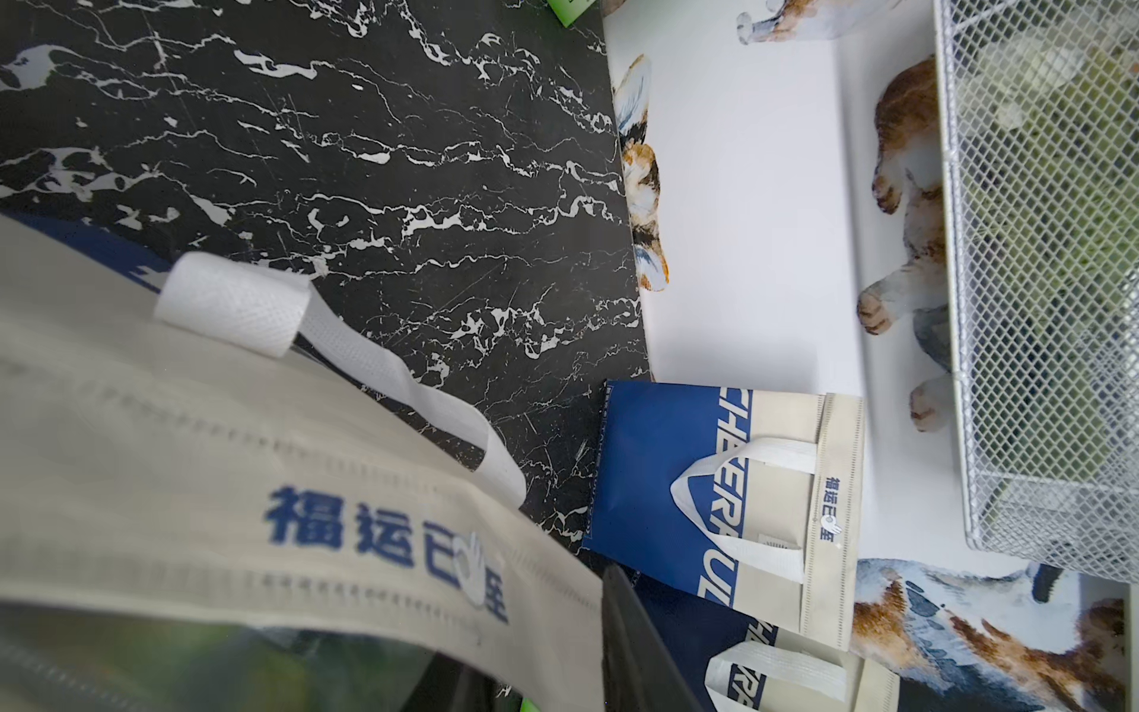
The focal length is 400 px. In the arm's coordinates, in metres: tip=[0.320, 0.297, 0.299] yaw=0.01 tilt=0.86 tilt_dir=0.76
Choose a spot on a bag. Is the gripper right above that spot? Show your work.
Bag: at (737, 523)
Where the gripper would land: (555, 588)
Gap right in the picture: about 0.320 m
Gap up in the picture: about -0.067 m (as if seen from straight overhead; perspective puts the point's pixel above the landing spot)
Picture right, in the arm's axes = (cos(yaw), sin(yaw)) = (cos(0.01), sin(0.01)) = (1.000, 0.010)
Picture up, in the arm's axes = (-sin(yaw), cos(yaw)) = (-0.010, 1.000)
Move = gap right * picture right + gap up * picture up = 0.320 * (1.000, 0.010) + (-0.067) * (-0.010, 1.000) = (0.321, -0.064) m
Target = tip + move = (0.320, 0.297) + (0.321, -0.064) = (0.641, 0.233) m
Length of the move = sqrt(0.321^2 + (-0.064)^2) = 0.327 m
Lined up (within 0.02 m)? 0.327 >= 0.02, so no
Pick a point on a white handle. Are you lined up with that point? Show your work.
White handle: at (769, 555)
Where the gripper would land: (555, 588)
Gap right in the picture: about 0.312 m
Gap up in the picture: about -0.084 m (as if seen from straight overhead; perspective puts the point's pixel above the landing spot)
Picture right, in the arm's axes = (cos(yaw), sin(yaw)) = (cos(0.01), sin(0.01)) = (1.000, 0.010)
Picture up, in the arm's axes = (-sin(yaw), cos(yaw)) = (-0.010, 1.000)
Move = gap right * picture right + gap up * picture up = 0.312 * (1.000, 0.010) + (-0.084) * (-0.010, 1.000) = (0.313, -0.081) m
Target = tip + move = (0.320, 0.297) + (0.313, -0.081) = (0.633, 0.216) m
Length of the move = sqrt(0.313^2 + (-0.081)^2) = 0.323 m
Lined up (within 0.02 m)? 0.323 >= 0.02, so no
